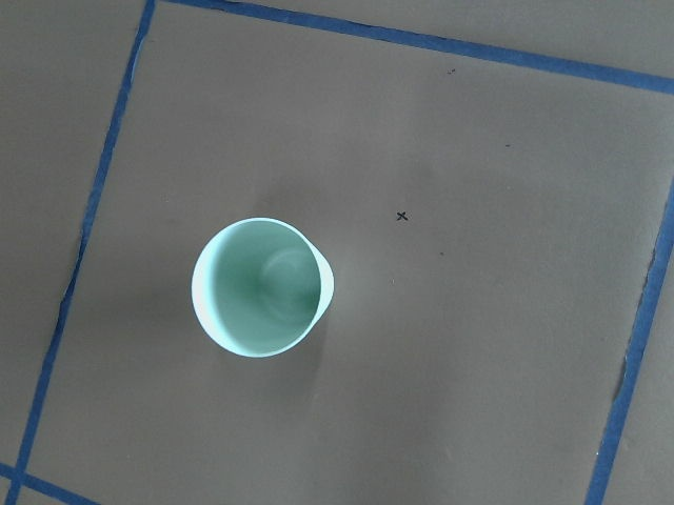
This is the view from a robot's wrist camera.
**Order point (x=211, y=315) and point (x=322, y=157) by distance to the camera: which is closest?**
Point (x=211, y=315)

**How far does the camera sit from point (x=293, y=460)?**
34.3 cm

**Estimate the distance that separates point (x=322, y=157) and point (x=211, y=315).**
14.0 cm

**distance from camera to point (x=566, y=16)?**
32.4 cm

**Point (x=566, y=16) is how far from point (x=522, y=29)?**
2.9 cm

**Please determine how far apart point (x=354, y=277) and point (x=537, y=95) are.**
17.3 cm

**Could you estimate how far point (x=537, y=95) is from the camera?**
32.5 cm

**Find the depth of point (x=522, y=29).**
32.8 cm

